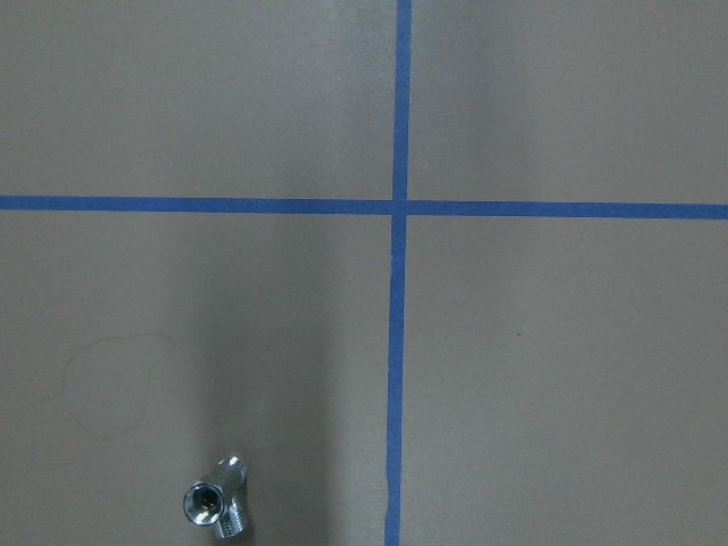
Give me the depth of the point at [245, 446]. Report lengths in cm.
35.7 cm

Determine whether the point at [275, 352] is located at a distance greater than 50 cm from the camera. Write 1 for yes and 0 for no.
0

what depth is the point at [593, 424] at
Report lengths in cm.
34.9 cm

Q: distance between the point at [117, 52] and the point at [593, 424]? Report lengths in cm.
41.4 cm

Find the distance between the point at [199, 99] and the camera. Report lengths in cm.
36.4 cm

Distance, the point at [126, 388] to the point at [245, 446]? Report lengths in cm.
9.1 cm

